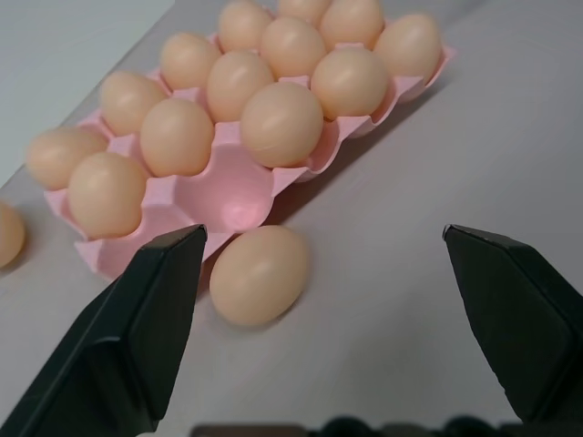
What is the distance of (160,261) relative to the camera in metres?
0.073

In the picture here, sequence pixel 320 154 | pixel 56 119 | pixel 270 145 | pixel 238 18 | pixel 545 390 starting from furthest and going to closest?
1. pixel 56 119
2. pixel 238 18
3. pixel 320 154
4. pixel 270 145
5. pixel 545 390

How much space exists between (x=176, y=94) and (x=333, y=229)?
0.119 meters

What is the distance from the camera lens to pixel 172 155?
0.579 ft

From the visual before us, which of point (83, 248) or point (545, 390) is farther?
point (83, 248)

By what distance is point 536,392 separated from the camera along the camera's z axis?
6.7 cm

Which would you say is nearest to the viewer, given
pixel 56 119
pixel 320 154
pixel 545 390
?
pixel 545 390

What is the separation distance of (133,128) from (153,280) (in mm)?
160

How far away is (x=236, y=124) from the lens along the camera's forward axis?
18.5cm

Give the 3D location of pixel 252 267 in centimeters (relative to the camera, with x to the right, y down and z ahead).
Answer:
(-1.5, 1.9, 14.4)

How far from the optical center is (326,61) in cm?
18.2

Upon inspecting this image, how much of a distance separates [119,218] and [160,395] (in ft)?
0.389

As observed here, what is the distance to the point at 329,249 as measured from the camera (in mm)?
179

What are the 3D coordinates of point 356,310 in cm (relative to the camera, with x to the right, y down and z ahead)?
(2.9, 4.0, 15.9)

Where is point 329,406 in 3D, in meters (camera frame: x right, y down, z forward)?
(0.015, 0.073, 0.139)

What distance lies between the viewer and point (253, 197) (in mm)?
185

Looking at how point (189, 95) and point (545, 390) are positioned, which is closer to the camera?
point (545, 390)

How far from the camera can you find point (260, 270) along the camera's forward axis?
144 mm

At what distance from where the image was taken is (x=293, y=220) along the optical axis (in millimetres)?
193

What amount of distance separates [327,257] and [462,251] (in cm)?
8.6

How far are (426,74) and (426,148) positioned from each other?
42 millimetres

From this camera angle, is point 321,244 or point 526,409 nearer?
point 526,409

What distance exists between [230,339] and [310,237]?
63 millimetres
